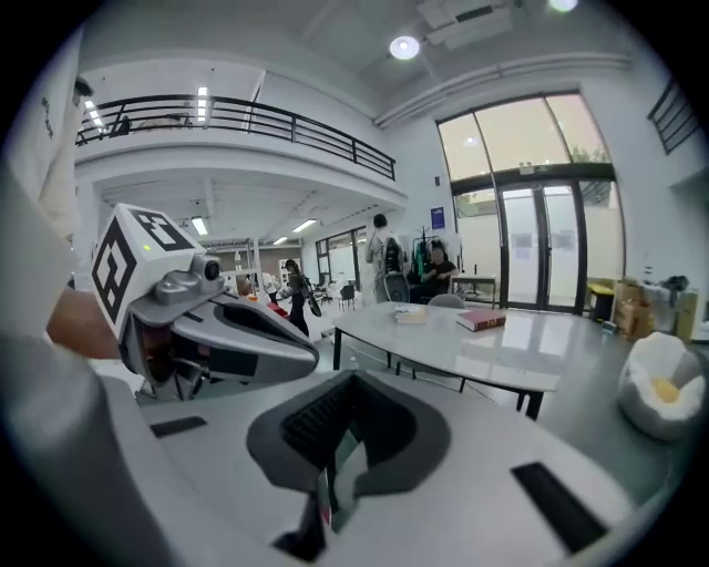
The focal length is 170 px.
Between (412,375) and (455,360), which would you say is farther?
(412,375)

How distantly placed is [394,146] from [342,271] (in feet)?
12.717

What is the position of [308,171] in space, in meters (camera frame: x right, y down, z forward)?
(-0.690, -1.653, 2.059)

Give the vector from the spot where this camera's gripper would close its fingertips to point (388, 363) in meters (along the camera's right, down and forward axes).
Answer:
(0.331, 0.745, 1.511)

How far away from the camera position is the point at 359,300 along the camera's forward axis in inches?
187.05

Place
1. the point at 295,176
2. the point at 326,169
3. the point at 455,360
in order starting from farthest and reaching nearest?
the point at 326,169, the point at 295,176, the point at 455,360

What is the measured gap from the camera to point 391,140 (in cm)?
339.4

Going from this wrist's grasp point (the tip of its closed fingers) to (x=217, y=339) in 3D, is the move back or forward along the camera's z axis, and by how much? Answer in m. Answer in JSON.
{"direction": "back", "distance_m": 0.029}

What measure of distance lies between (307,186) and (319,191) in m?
0.375

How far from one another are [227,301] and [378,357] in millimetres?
1935

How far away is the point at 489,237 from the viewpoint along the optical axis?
9.084 feet

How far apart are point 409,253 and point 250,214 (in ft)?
12.267

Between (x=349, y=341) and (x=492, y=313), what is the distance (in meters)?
1.838

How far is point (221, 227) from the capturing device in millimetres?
3482

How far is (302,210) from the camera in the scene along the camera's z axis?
11.990 ft

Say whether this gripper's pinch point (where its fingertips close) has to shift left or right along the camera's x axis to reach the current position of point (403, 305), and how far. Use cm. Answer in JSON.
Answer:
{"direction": "right", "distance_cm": 36.0}

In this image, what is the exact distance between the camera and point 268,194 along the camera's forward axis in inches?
103.21

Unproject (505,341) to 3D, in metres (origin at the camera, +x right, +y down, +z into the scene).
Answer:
(0.647, 0.240, 0.563)

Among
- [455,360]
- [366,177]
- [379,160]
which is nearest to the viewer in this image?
[455,360]

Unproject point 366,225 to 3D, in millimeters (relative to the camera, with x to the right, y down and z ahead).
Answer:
(261, -1720, 4514)

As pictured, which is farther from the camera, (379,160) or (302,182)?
(379,160)

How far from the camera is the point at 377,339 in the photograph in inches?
30.90

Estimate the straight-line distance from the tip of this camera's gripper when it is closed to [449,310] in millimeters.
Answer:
1143

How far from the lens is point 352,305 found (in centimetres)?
457.6

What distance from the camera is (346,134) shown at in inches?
99.23

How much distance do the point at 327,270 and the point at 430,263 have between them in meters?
3.433

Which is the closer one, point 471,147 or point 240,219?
point 471,147
